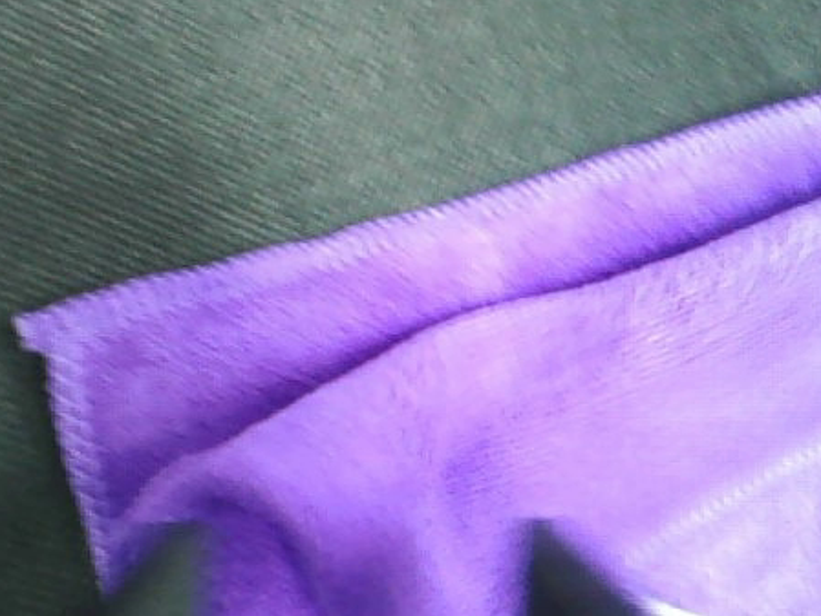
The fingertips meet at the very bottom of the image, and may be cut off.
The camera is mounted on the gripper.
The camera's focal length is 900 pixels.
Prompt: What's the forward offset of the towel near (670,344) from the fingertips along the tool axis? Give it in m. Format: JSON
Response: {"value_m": 0.06}

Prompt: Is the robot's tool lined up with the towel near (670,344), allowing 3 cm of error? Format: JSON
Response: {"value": false}

